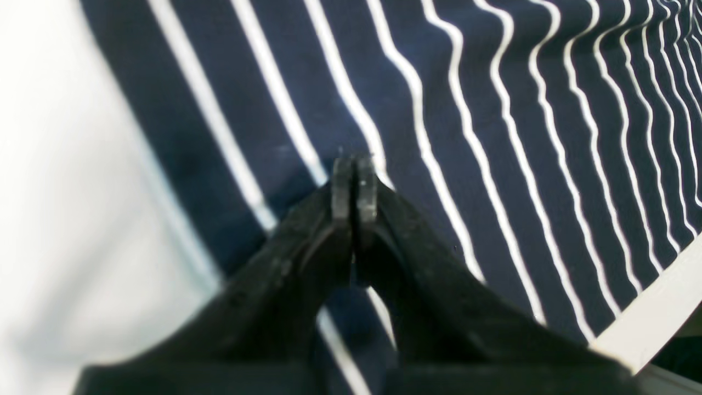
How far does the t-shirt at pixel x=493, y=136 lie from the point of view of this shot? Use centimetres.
16.1

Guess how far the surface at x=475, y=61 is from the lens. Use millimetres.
153

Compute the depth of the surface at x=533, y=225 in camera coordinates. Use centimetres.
17.2

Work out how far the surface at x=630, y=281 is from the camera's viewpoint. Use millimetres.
209

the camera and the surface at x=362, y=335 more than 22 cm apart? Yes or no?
No.

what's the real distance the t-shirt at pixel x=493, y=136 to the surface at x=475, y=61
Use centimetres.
4.0

